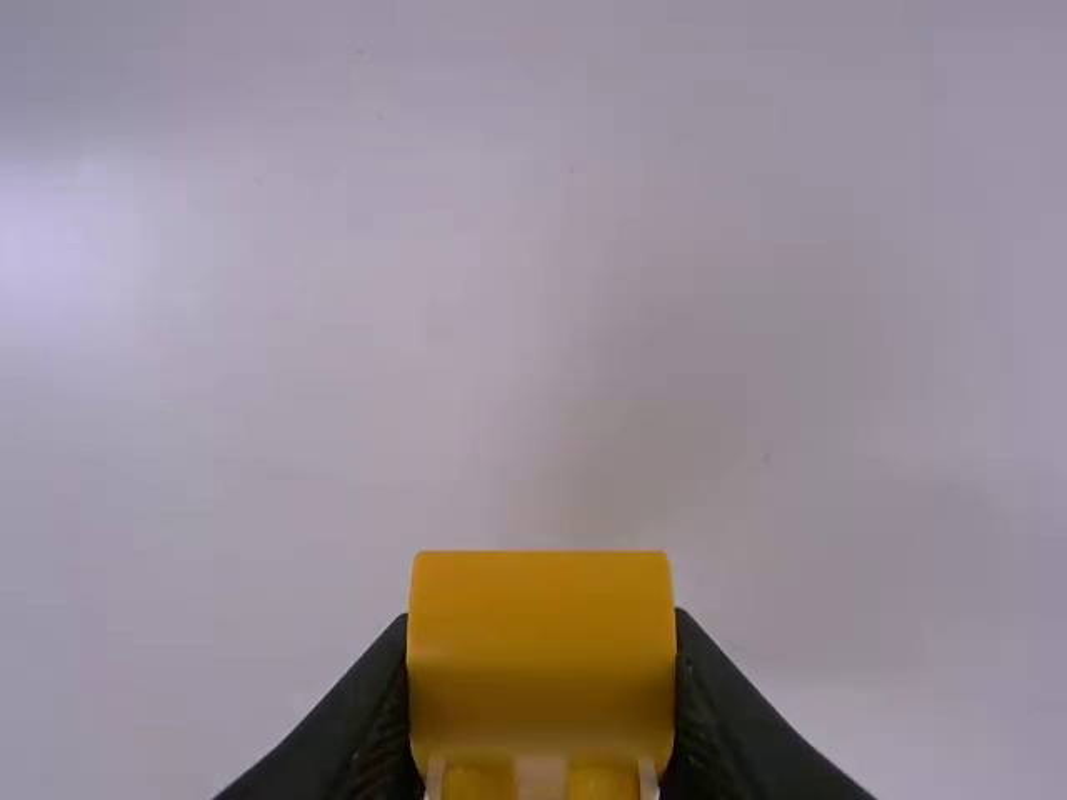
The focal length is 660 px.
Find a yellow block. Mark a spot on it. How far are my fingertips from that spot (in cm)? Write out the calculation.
Where the fingertips would meet: at (540, 647), depth ≈ 9.5 cm
Yellow block: at (542, 650), depth ≈ 8.1 cm
Ahead = object depth − fingertip depth = 8.1 − 9.5 = -1.4 cm
Right of the fingertips ≈ 0.0 cm
Down from the fingertips ≈ -0.5 cm
Total distance = √(ahead² + right² + down²) = √((-1.4)² + 0.0² + (-0.5)²) = 1.5 cm
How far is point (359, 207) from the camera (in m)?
0.155
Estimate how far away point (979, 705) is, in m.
0.157
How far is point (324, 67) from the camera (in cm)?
15.0
